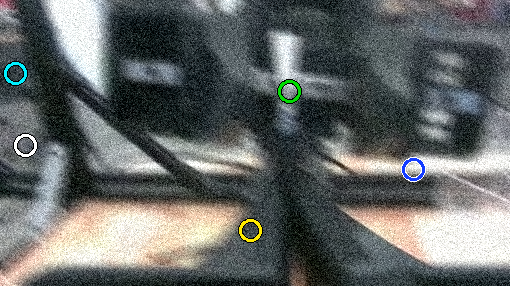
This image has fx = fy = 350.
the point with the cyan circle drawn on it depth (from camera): 2957 millimeters
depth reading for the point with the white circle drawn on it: 2986 millimeters
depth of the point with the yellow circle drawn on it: 73 millimeters
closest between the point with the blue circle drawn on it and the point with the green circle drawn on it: the point with the green circle drawn on it
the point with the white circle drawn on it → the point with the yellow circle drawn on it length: 3527 millimeters
